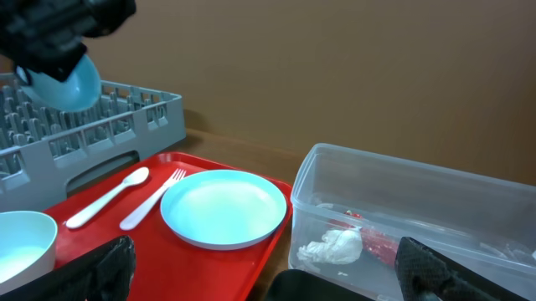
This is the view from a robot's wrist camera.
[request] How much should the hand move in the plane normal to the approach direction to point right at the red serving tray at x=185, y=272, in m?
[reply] left: 0.092 m / down: 0.184 m
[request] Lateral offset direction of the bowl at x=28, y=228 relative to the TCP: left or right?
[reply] left
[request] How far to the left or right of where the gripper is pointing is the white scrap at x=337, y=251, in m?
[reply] right: 0.074 m
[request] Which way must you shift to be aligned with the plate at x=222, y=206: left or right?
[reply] left
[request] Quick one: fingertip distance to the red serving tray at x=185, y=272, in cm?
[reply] 25.4 cm
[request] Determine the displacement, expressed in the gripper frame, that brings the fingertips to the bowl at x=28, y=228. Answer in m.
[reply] left: 0.267 m / down: 0.136 m / forward: 0.165 m
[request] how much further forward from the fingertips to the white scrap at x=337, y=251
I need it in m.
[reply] 0.140 m
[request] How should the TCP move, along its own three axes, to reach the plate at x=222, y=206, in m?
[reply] left: 0.068 m / down: 0.183 m / forward: 0.275 m
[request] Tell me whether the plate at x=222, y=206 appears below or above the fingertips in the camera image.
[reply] above
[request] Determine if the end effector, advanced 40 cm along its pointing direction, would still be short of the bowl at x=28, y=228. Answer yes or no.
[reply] no
